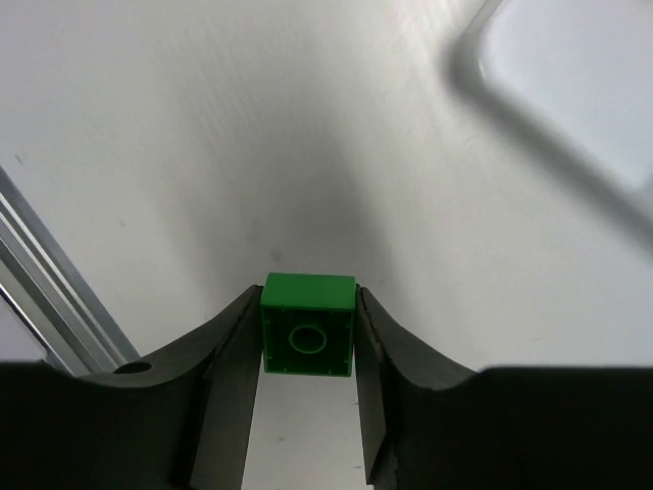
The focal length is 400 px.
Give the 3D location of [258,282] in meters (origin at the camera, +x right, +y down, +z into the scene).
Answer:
(-0.035, 0.016, 0.208)

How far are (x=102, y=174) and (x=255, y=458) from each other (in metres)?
0.19

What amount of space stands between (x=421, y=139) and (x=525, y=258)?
0.250 feet

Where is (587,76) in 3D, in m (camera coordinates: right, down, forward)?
(0.104, -0.070, 0.158)

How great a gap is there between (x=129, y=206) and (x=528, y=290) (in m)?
0.20

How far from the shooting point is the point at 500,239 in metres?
0.19

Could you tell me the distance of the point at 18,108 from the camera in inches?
7.35

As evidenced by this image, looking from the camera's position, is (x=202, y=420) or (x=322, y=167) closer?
(x=202, y=420)

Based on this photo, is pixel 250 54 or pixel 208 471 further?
pixel 250 54

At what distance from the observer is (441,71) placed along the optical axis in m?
0.16

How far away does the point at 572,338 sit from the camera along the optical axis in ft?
0.66

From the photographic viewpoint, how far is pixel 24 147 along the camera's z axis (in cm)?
19.4

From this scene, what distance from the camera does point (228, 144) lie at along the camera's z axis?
0.18m

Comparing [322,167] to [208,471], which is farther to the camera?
[322,167]

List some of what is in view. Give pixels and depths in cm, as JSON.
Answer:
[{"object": "table", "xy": [154, 123], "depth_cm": 18.3}]

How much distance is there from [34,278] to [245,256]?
12.5 centimetres

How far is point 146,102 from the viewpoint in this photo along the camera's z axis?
180 mm

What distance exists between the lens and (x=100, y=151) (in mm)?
190
